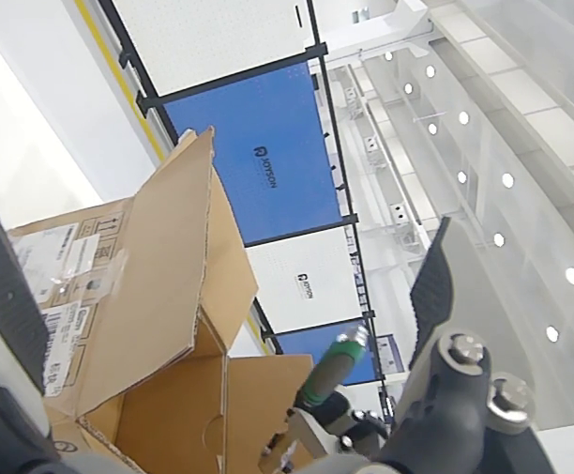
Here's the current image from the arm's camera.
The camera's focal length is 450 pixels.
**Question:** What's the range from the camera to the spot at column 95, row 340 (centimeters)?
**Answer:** Maybe 32.0 cm.

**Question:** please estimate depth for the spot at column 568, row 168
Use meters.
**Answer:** 5.501 m.

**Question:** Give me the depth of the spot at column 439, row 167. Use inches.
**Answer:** It's roughly 296.6 in from the lens.

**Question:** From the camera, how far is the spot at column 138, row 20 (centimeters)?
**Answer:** Around 226.9 cm.

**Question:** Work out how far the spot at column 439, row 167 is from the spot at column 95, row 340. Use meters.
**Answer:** My estimate is 7.748 m.

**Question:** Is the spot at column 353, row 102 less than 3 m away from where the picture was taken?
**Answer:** no

